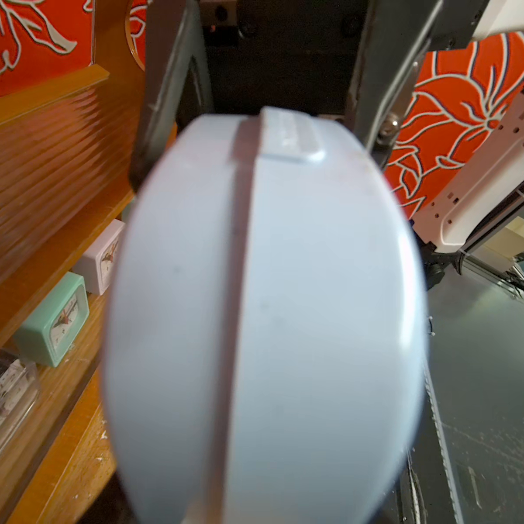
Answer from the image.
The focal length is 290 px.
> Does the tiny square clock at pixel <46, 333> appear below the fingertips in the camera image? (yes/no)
No
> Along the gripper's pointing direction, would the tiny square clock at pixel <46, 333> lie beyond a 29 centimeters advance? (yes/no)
No
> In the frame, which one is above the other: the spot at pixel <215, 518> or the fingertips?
The fingertips
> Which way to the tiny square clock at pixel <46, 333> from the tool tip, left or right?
Left
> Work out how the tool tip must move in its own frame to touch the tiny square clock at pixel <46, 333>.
Left by 14.9 centimeters, then down by 7.1 centimeters, then forward by 11.9 centimeters
